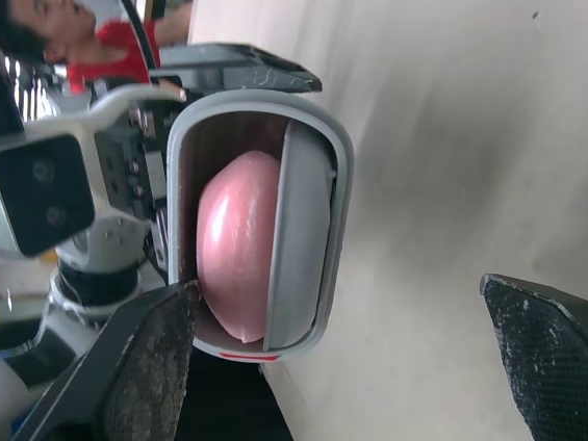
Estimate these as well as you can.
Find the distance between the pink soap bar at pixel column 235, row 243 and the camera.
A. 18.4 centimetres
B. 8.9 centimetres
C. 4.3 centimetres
B.
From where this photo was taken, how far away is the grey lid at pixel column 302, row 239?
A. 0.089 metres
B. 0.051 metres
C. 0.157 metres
A.
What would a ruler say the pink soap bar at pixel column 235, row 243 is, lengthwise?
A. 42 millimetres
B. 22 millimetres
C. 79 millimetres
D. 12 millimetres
A.
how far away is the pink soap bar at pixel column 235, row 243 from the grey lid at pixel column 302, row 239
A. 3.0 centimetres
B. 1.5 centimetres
B.
